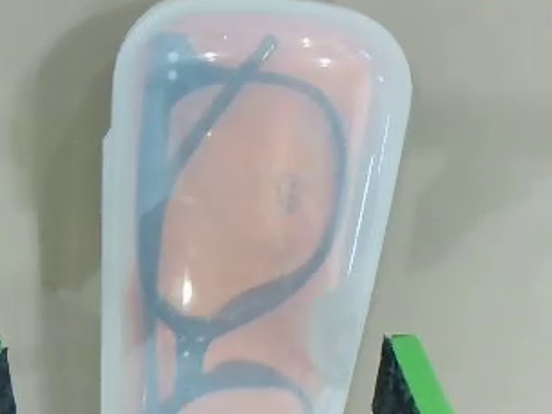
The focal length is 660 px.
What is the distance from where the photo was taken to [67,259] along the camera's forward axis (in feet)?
0.529

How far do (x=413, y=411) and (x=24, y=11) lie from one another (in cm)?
11.8

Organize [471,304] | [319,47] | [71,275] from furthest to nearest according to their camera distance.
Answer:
[471,304] → [71,275] → [319,47]

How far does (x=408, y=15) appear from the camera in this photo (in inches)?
5.93

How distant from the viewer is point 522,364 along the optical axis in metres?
0.204

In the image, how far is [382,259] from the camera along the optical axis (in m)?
0.177

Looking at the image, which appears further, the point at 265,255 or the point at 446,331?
the point at 446,331

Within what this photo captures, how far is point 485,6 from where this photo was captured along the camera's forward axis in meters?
0.153

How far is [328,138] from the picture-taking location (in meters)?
0.149

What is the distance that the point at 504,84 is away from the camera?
0.531 feet

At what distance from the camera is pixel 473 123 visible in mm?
165

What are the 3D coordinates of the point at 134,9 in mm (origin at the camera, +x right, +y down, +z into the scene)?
(-31, -44, 140)

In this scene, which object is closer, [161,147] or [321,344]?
[161,147]

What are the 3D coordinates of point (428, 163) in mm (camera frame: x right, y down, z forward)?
(40, -11, 168)

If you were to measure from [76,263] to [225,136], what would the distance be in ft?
0.174

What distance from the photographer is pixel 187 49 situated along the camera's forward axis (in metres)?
0.136

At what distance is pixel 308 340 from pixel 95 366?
0.061m

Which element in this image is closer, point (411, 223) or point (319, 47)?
point (319, 47)

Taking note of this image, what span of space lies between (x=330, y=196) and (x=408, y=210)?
0.028 m

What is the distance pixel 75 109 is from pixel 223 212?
0.042m

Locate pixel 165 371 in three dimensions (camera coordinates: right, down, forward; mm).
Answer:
(-28, 43, 165)

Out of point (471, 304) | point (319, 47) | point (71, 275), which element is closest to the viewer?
point (319, 47)

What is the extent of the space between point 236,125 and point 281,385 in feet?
0.239
